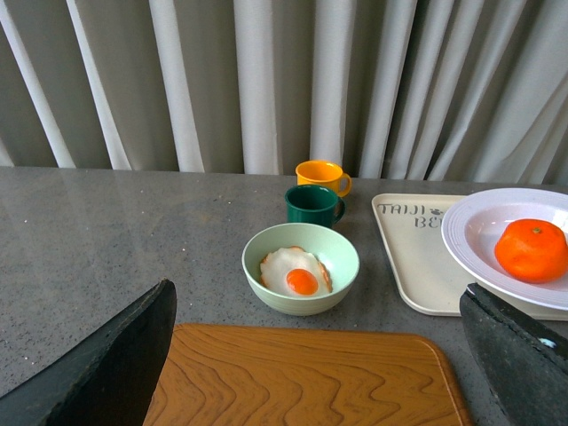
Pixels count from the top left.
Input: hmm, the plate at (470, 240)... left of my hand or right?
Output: right
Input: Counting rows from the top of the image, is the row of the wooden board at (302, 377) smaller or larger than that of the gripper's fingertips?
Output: larger
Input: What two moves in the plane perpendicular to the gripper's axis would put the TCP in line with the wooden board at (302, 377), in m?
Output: right by 0.008, then down by 0.210
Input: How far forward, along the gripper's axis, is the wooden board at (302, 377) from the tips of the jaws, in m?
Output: 0.123
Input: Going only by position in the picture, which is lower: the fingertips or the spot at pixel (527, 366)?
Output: the spot at pixel (527, 366)
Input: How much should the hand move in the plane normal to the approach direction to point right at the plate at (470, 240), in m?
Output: right by 0.244, then down by 0.195
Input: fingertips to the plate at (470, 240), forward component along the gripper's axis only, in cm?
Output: 31.8
